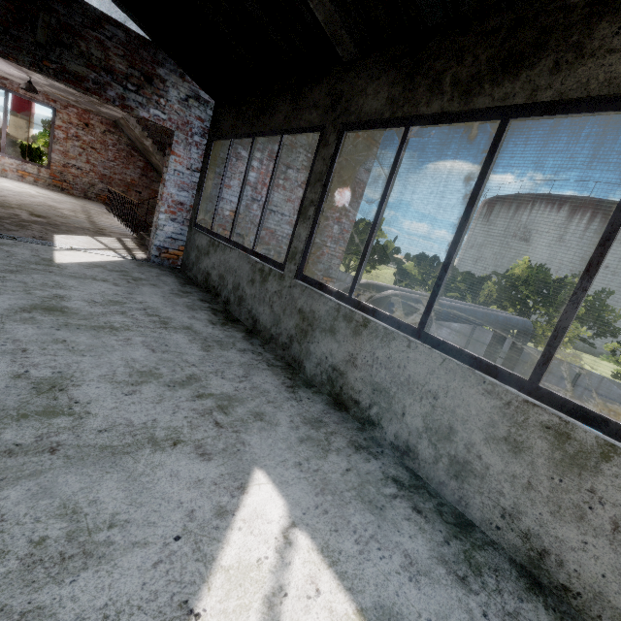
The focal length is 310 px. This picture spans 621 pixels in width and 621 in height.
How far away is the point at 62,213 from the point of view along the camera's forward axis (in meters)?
7.55

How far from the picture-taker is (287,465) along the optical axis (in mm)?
1799

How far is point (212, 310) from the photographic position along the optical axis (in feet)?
13.3

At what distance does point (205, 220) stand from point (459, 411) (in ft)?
17.6

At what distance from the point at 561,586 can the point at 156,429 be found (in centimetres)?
220

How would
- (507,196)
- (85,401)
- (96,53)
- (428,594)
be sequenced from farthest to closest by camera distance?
(507,196) > (96,53) > (85,401) > (428,594)

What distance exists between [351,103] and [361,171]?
516cm

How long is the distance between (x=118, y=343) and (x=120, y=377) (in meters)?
0.55

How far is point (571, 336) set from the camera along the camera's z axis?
19.7 meters

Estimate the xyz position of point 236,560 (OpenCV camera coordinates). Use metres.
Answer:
(-0.29, 0.98, 1.22)

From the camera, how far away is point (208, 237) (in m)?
4.98

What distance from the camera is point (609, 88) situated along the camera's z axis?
1.51 meters

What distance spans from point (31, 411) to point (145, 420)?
54cm

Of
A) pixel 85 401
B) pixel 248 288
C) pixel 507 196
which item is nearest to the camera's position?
pixel 85 401

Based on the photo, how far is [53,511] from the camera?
119 cm

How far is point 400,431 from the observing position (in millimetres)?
2203

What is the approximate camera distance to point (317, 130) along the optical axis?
316 centimetres

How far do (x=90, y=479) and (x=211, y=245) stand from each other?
13.0 feet

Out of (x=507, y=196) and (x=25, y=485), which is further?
(x=507, y=196)

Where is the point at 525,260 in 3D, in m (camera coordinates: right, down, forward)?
(14.68, -3.41, 21.20)

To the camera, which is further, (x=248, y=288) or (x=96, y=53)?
(x=96, y=53)

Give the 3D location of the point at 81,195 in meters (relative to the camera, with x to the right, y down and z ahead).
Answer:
(-9.28, -4.67, 12.61)

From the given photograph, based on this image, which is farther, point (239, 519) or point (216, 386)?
point (216, 386)
